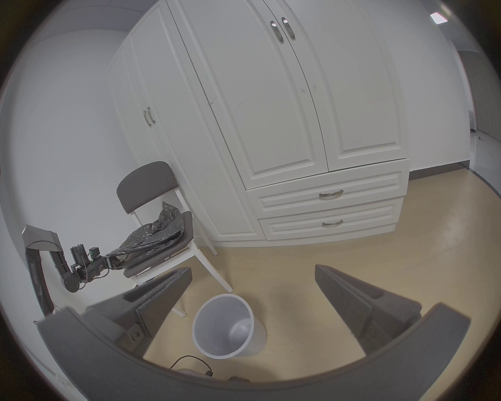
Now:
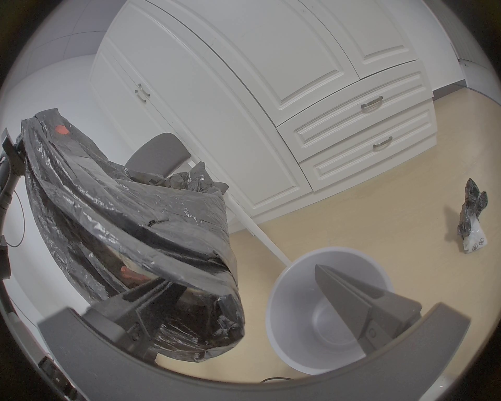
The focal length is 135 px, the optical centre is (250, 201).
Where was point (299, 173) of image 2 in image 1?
[257, 225]
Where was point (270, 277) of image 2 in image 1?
[215, 294]
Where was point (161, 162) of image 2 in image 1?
[154, 186]
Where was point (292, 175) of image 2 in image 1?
[252, 225]
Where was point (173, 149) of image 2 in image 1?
[165, 178]
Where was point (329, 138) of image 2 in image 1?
[285, 210]
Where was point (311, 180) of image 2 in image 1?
[266, 232]
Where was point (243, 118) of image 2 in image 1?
[223, 175]
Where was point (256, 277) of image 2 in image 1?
[206, 290]
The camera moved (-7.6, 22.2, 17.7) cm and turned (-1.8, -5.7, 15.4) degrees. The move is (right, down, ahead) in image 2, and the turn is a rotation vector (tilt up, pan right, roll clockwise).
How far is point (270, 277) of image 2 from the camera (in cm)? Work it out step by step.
Same point in image 1: (215, 294)
Lens distortion: too large to triangulate
Estimated depth ≈ 54.2 cm
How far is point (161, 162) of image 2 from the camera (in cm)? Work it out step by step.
Same point in image 1: (154, 186)
Lens distortion: too large to triangulate
Estimated depth ≈ 56.2 cm
